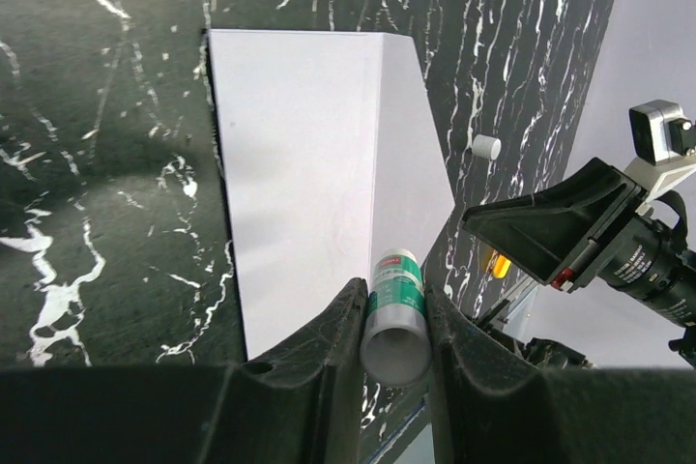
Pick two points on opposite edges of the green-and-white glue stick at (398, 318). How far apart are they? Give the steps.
True size: about 1.6 cm
Edge pixels: (366, 318), (424, 318)
Apparent size = 424 - 366 = 58 px
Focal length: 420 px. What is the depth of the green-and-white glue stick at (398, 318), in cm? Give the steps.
Depth = focal length * true size / apparent size = 420 * 1.6 / 58 = 11.6 cm
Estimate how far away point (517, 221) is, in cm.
32.8
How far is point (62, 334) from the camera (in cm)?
15.8
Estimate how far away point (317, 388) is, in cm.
6.3
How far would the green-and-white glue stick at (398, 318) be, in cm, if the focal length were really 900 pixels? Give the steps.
Depth = focal length * true size / apparent size = 900 * 1.6 / 58 = 24.8 cm
